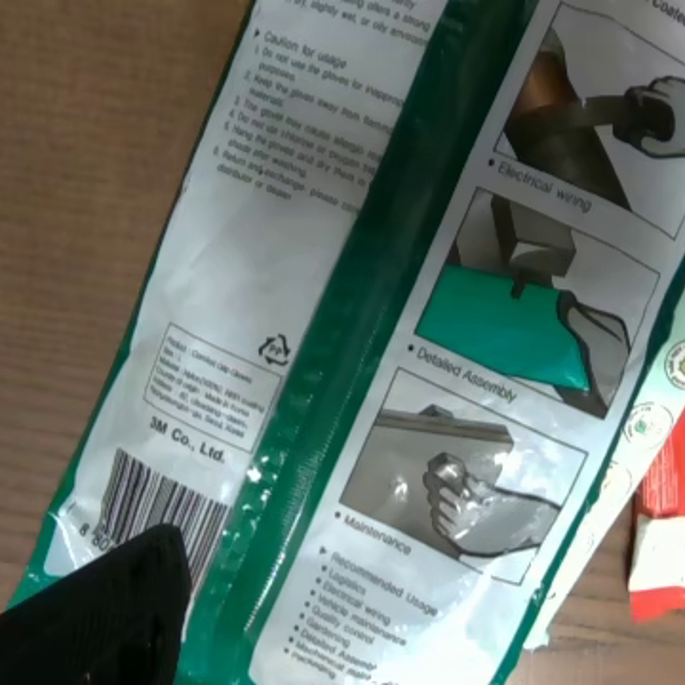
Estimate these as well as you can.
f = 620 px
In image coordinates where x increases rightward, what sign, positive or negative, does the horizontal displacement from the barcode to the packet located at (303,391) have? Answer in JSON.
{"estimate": "positive"}
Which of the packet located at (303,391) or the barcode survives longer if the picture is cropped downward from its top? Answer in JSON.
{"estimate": "the barcode"}
